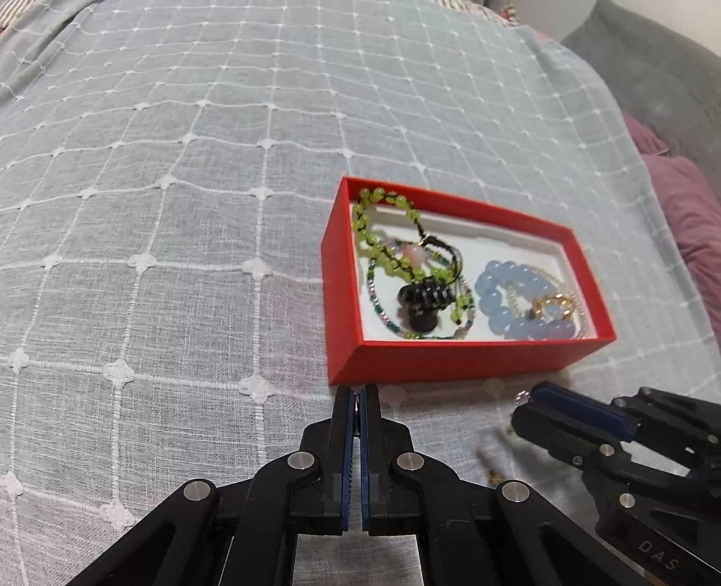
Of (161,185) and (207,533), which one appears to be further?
(161,185)

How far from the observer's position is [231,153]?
237mm

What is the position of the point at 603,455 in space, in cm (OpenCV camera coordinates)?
(9.7, 6.2, 9.5)

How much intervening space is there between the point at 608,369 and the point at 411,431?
206mm

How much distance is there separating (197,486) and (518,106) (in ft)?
2.341

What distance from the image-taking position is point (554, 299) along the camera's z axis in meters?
0.177

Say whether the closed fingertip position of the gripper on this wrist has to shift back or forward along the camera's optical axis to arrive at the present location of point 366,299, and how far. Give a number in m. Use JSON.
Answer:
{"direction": "forward", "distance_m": 0.025}

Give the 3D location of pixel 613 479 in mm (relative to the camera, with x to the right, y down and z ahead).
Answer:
(97, 69, 85)

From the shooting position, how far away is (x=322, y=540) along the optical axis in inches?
4.77

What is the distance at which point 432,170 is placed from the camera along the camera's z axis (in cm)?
30.3

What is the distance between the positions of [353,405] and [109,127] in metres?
0.346

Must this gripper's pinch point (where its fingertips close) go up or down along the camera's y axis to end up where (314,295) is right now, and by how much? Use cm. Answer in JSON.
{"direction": "up", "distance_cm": 3.9}

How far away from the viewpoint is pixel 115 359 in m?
0.133

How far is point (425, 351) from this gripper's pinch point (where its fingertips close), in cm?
3.1

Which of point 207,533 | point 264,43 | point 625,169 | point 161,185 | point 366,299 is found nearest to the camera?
point 207,533

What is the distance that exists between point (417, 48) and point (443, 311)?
1.936ft

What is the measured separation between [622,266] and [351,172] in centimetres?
36.7

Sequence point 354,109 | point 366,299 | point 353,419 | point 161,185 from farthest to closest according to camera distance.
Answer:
point 354,109
point 161,185
point 366,299
point 353,419

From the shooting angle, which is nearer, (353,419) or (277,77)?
(353,419)

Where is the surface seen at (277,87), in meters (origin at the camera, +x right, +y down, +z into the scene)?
(-0.099, -0.256, 0.325)

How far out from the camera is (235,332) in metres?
0.164

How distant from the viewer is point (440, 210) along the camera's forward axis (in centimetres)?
18.7

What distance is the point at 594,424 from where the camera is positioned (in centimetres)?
11.8

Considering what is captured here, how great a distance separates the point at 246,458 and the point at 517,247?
0.687ft

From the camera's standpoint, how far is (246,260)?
0.187 m

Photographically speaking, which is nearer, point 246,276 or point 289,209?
point 246,276

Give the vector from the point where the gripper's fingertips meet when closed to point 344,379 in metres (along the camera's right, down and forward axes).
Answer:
(-0.008, 0.004, 0.029)
